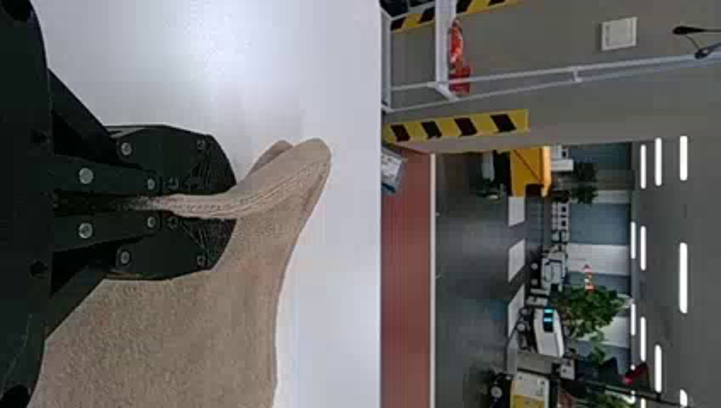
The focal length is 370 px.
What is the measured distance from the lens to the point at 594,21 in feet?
5.323

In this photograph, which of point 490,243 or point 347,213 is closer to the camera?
point 347,213

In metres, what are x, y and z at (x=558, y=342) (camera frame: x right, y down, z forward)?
(3.281, 2.327, 6.057)

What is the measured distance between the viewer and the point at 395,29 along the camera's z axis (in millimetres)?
2113

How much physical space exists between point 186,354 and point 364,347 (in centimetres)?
23.0

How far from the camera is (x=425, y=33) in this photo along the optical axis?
2018mm

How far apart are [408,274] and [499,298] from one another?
3.402 metres

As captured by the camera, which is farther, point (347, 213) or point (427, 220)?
point (427, 220)

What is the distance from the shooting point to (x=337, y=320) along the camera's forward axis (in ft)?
1.213

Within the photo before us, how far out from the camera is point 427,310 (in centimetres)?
302.0

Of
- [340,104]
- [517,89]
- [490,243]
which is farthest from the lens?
[490,243]

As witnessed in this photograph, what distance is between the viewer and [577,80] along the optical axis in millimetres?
1514

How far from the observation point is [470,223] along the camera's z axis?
13.589 feet

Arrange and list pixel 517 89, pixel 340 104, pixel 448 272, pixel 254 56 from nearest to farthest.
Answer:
pixel 254 56, pixel 340 104, pixel 517 89, pixel 448 272

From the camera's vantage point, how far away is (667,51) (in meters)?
1.492

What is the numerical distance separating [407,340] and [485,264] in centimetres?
239.5

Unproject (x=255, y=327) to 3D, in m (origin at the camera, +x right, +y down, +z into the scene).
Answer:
(-0.078, 0.093, 0.274)

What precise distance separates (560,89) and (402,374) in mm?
2155

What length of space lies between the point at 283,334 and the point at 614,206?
1404.0 cm

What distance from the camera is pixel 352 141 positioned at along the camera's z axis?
1.274ft

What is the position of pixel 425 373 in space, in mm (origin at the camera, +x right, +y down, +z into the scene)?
(544, 1426, 3060)

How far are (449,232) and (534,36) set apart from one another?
206.8 cm

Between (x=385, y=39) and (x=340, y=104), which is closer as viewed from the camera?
(x=340, y=104)
